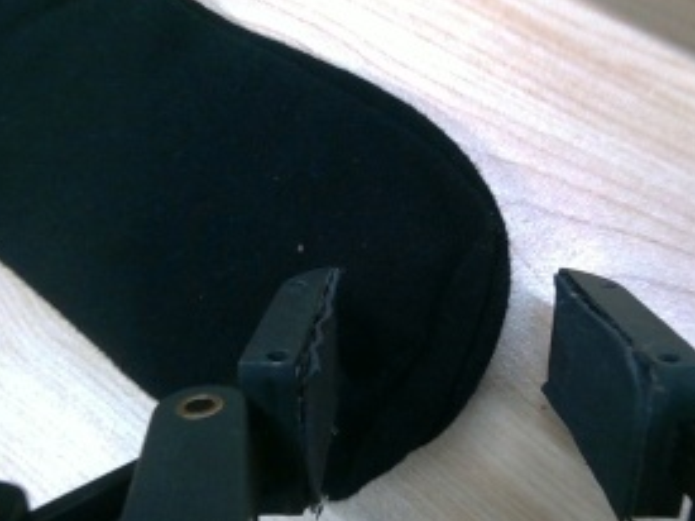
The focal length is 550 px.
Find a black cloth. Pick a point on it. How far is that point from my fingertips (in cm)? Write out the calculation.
Where the fingertips would meet: pixel (441, 307), depth ≈ 11.2 cm
Black cloth: pixel (170, 165), depth ≈ 13.8 cm
Ahead = object depth - fingertip depth = 13.8 - 11.2 = 2.6 cm
Right of the fingertips ≈ -6.6 cm
Down from the fingertips ≈ -3.4 cm
Total distance = √(ahead² + right² + down²) = √(2.6² + (-6.6)² + (-3.4)²) = 7.9 cm
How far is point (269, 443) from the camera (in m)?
0.072
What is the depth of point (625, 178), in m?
0.123
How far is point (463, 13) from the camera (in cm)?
13.5
